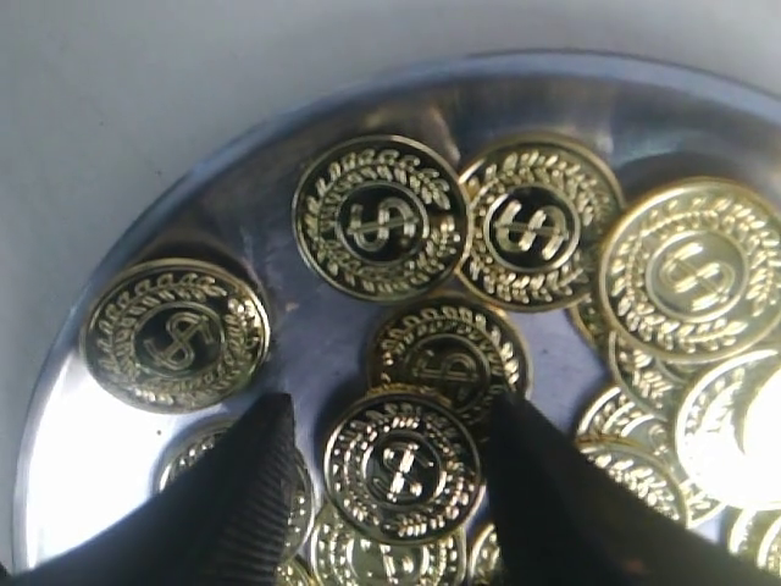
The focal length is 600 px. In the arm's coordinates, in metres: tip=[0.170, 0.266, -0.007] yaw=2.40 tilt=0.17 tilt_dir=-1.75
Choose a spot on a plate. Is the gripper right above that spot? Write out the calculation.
Plate: at (293, 244)
Going straight down, the gripper lands at: (396, 437)
Error right in the image ≈ -0.020 m
Error up in the image ≈ 0.038 m
Image right, in the arm's axes = (cos(yaw), sin(yaw)) = (cos(2.40), sin(2.40)) = (-0.737, 0.675)
Image up, in the arm's axes = (-sin(yaw), cos(yaw)) = (-0.675, -0.737)
Move = error right × image right + error up × image up = -0.020 × (-0.737, 0.675) + 0.038 × (-0.675, -0.737) = (-0.011, -0.042) m
Target = tip + move = (0.170, 0.266) + (-0.011, -0.042) = (0.159, 0.224) m
Length of the move = √((-0.011)² + (-0.042)²) = 0.043 m
Lined up (within 0.02 m)? 0.043 ≥ 0.02, so no
